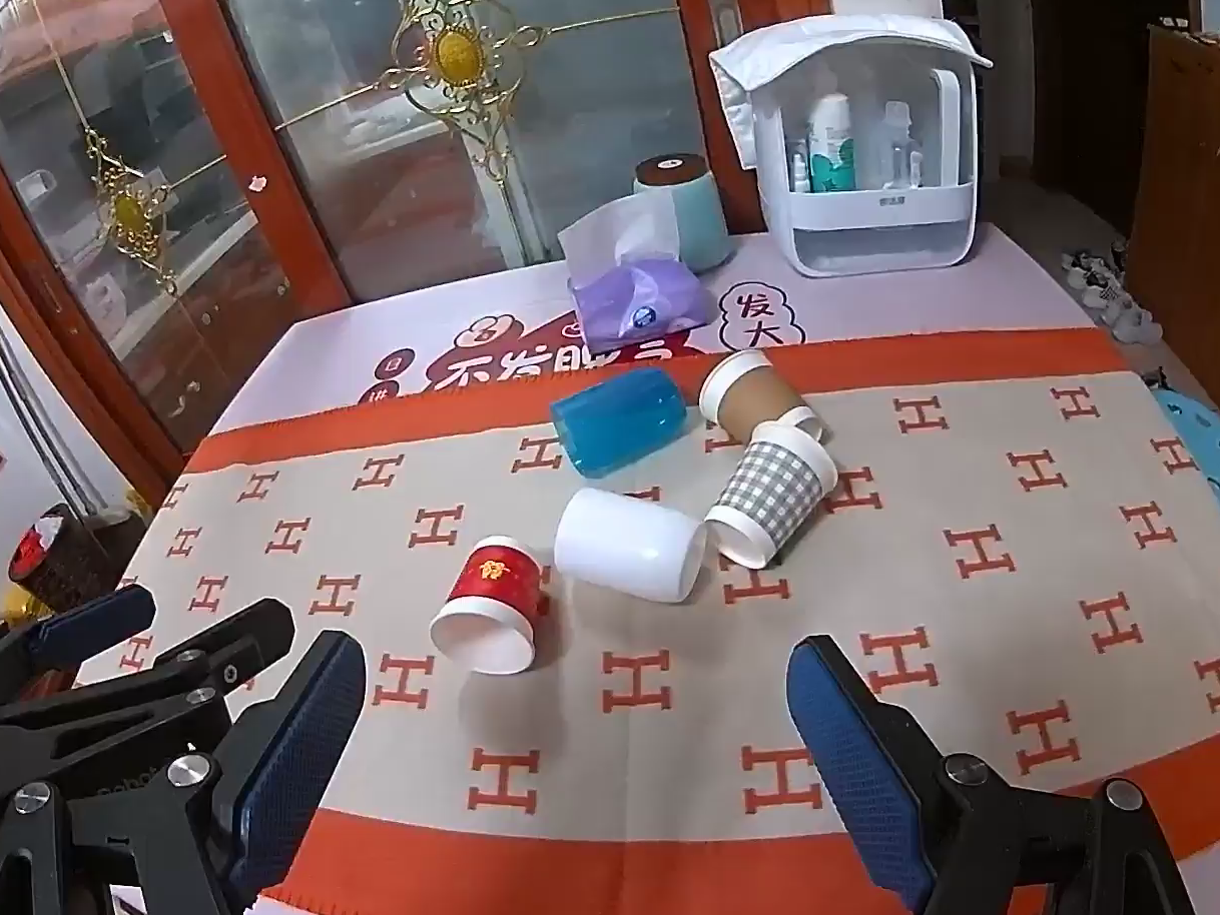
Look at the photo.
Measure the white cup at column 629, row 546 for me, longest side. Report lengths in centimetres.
Around 10.2cm long.
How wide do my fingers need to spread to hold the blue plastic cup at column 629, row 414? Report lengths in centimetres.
About 7.4cm across.
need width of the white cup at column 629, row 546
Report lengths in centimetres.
Best guess: 6.5cm.
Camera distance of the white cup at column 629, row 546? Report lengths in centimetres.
41.3cm.
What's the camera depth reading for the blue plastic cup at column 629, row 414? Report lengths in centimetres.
51.6cm.
